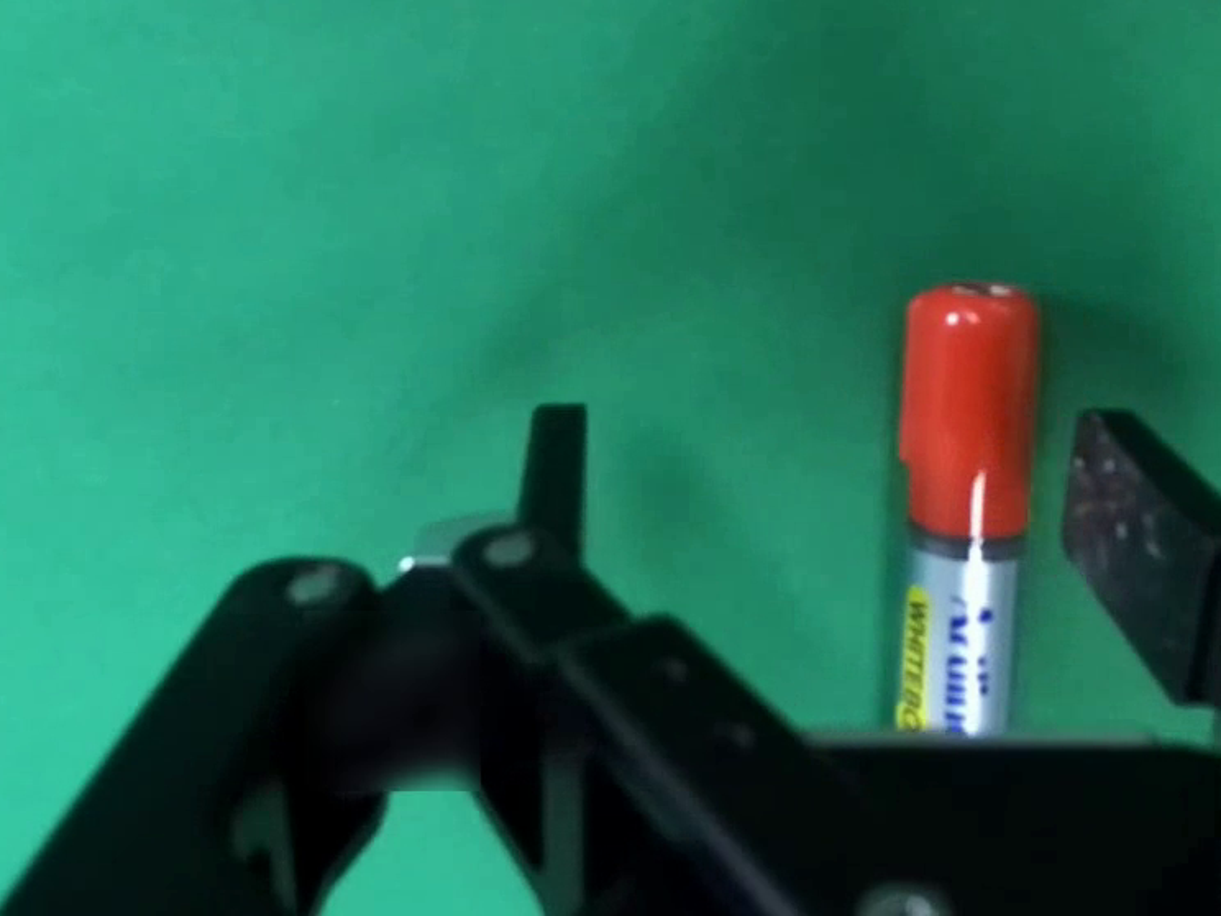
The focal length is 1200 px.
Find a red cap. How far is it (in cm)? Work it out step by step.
Location: (972, 352)
Edge pixels: (960, 538), (976, 284)
Apparent size = √((976 - 960)² + (538 - 284)²) = 255 px
Actual size ≈ 3.7 cm
Distance = focal length · actual size / apparent size = 1200 · 3.7 / 255 = 17.4 cm
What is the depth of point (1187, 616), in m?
0.13
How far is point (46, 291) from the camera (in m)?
0.20
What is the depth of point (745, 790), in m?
0.08
